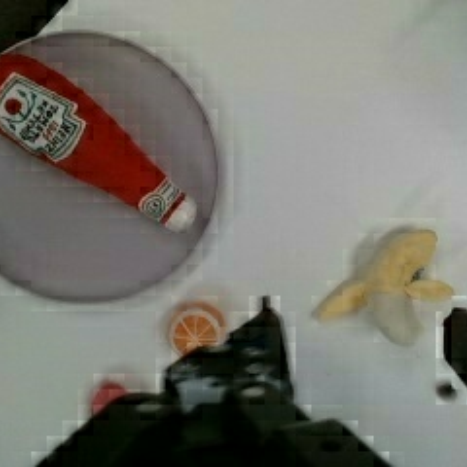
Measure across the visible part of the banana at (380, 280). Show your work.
True size ≈ 7.1 cm
Opposite edges: (361, 262), (415, 313)
Size in pixels = √((415 − 361)² + (313 − 262)²) = 74 px
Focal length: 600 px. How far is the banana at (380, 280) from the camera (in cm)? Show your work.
Distance from the camera = focal length × true size ÷ size in pixels = 600 × 7.1 ÷ 74 = 57.6 cm
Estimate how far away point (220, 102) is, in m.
0.584
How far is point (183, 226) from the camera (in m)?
0.563
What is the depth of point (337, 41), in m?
0.587
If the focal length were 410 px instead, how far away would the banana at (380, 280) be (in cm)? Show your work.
Distance from the camera = focal length × true size ÷ size in pixels = 410 × 7.1 ÷ 74 = 39.3 cm
